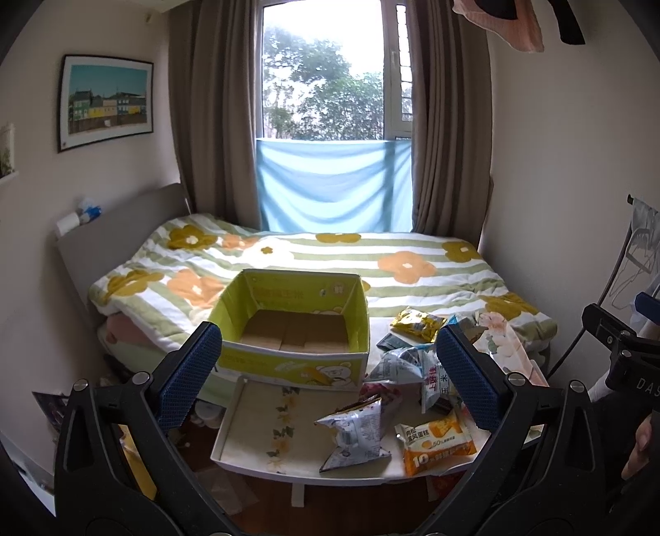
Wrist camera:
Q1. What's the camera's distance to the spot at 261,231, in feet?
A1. 5.6

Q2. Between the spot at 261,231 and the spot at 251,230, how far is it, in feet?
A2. 0.2

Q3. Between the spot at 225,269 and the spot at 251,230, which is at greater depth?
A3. spot at 251,230

